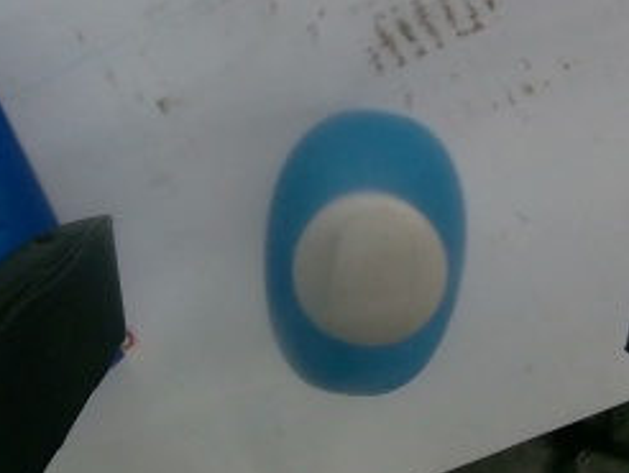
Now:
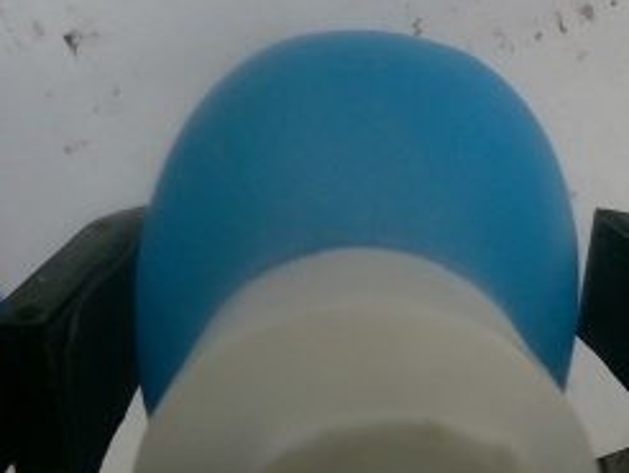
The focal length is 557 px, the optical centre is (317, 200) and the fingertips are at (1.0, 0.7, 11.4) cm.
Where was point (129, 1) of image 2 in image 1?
[204, 78]
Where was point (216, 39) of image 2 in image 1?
[265, 106]
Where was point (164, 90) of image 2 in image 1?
[227, 141]
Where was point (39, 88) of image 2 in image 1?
[137, 138]
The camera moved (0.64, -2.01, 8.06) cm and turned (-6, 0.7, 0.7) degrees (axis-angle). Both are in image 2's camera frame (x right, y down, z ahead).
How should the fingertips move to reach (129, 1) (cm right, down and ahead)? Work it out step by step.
In image 1: (204, 78)
Lens distortion: small
With the camera's turn undone = (204, 78) rotated by (6, -0.7, -0.7) degrees = (192, 16)
Shift in x = 192 - 129 = 63 px
Pixels from centre = 192 - 317 = -125 px
Depth = (focal length × move right - pixels from centre × move ahead) / shift = (557 × 0.64 - (-125) × 8.06) / 63 = (356.48 - (-1007.5)) / 63 = 1363.98 / 63 = 21.7 cm
Right of the camera = (x - centre x) × depth / focal length = (129 - 317) × 21.7 / 557 = -7.3 cm
Down from the camera = (y - centre y) × depth / focal length = (1 - 200) × 21.7 / 557 = -7.8 cm
Offset = (right, down, depth) - fingertips = (-7.3, -7.8, 21.7) - (1.0, 0.7, 11.4) = (-8.3, -8.5, 10.3) cm
Between the fingers? no
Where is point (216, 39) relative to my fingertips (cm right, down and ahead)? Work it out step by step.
In image 1: (265, 106)
Lens distortion: small
With the camera's turn undone = (265, 106) rotated by (6, -0.7, -0.7) degrees = (255, 45)
Shift in x = 255 - 216 = 39 px
Pixels from centre = 255 - 317 = -62 px
Depth = (focal length × move right - pixels from centre × move ahead) / shift = (557 × 0.64 - (-62) × 8.06) / 39 = (356.48 - (-499.72)) / 39 = 856.2 / 39 = 22.0 cm
Right of the camera = (x - centre x) × depth / focal length = (216 - 317) × 22.0 / 557 = -4.0 cm
Down from the camera = (y - centre y) × depth / focal length = (39 - 200) × 22.0 / 557 = -6.4 cm
Offset = (right, down, depth) - fingertips = (-4.0, -6.4, 22.0) - (1.0, 0.7, 11.4) = (-5.0, -7.1, 10.6) cm
Between the fingers? no
